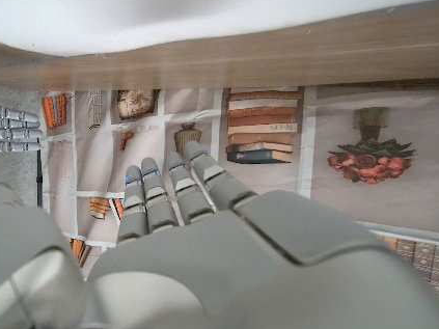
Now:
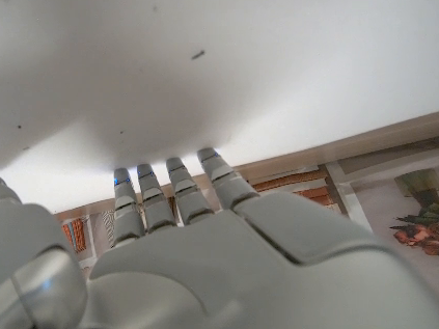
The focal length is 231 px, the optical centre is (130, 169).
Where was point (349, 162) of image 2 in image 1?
[325, 89]
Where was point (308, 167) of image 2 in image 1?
[289, 87]
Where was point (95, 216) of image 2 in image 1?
[80, 94]
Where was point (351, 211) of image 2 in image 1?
[305, 132]
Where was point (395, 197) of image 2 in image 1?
[346, 127]
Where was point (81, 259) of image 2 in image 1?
[60, 132]
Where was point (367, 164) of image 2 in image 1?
[339, 93]
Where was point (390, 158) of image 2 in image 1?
[361, 91]
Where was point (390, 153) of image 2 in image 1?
[364, 87]
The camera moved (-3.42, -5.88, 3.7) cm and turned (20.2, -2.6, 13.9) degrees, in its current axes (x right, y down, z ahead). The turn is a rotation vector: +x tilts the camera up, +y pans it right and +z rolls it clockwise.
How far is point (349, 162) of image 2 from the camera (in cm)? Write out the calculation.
Match in image 1: (325, 89)
Lens distortion: small, but non-square pixels can throw off triangulation
Depth by eye ~ 42.0 cm
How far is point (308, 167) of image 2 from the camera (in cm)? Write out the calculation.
Match in image 1: (289, 87)
Lens distortion: small, but non-square pixels can throw off triangulation
Depth by eye ~ 45.8 cm
